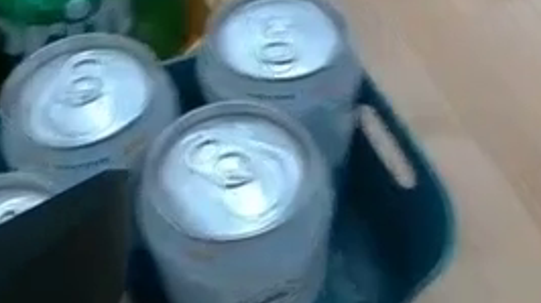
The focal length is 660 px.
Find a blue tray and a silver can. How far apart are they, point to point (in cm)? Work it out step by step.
Blue tray: at (393, 236), depth ≈ 30.5 cm
Silver can: at (275, 59), depth ≈ 24.8 cm
Difference in the image plane ≈ 9.6 cm
Depth difference = 30.5 - 24.8 = 5.7 cm
Total distance = √(difference in the image plane² + depth difference²) = √(9.6² + 5.7²) = 11.2 cm
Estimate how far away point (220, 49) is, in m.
0.252
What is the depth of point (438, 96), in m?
0.397
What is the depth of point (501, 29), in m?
0.437
